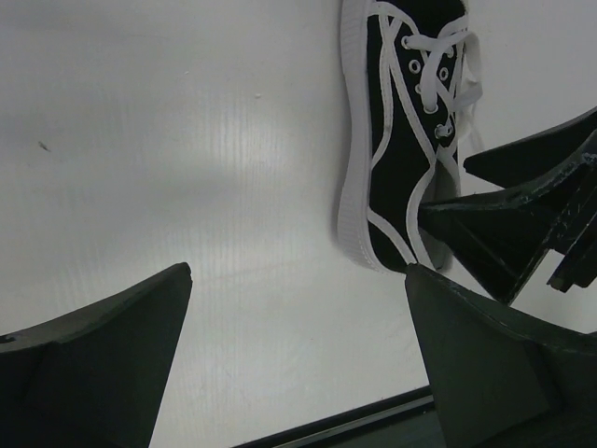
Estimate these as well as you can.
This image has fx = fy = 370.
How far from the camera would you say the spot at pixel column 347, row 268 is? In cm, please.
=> about 32.2 cm
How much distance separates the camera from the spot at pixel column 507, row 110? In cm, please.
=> about 33.8 cm
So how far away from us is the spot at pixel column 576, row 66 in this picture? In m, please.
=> about 0.354 m
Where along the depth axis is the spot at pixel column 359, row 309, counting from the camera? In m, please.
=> about 0.342 m
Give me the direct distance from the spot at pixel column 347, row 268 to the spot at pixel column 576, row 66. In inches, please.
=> about 12.2 in
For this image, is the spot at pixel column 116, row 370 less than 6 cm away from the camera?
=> no
